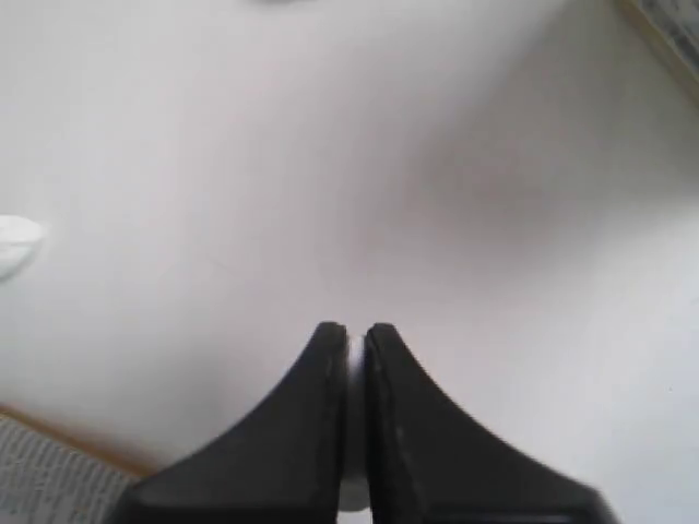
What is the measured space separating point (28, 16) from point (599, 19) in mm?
209

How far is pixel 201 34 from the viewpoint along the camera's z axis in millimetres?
198

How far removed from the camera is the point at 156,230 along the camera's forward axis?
0.218 meters

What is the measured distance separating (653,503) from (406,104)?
0.160 meters

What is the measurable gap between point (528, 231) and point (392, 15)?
8.6 centimetres

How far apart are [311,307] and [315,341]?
101 mm

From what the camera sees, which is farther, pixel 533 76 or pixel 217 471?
pixel 533 76

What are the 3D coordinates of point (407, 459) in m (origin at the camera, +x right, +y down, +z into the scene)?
(0.007, 0.026, 0.065)

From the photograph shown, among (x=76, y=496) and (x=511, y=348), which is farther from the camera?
(x=76, y=496)

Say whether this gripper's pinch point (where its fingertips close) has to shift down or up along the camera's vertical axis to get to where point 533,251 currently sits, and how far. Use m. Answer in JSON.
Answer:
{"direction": "up", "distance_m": 0.030}

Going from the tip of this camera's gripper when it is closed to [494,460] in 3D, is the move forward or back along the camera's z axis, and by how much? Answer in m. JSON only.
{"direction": "back", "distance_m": 0.055}

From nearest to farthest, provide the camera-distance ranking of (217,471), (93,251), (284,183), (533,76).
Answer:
(217,471) → (533,76) → (284,183) → (93,251)

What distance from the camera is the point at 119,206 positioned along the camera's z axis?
22.0 centimetres

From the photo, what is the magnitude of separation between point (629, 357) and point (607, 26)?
10.7 cm

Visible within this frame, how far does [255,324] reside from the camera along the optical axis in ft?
0.701

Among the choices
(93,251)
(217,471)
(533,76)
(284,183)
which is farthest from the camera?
(93,251)

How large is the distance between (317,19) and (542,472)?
0.165m

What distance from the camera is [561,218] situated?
0.179 m

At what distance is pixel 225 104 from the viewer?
20.1 centimetres

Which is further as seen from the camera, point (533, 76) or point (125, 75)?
point (125, 75)

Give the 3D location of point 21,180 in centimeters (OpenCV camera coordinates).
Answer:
(-13.8, -2.5, 22.9)

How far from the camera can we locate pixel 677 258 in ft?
0.567

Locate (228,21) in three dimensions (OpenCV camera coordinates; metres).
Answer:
(-0.043, -0.079, 0.195)

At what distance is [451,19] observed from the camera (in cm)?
17.6

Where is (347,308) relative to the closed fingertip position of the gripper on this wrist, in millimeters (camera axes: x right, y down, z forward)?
(-2, -8, 83)

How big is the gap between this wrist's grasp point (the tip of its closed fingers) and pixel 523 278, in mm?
90

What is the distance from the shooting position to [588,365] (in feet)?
0.607
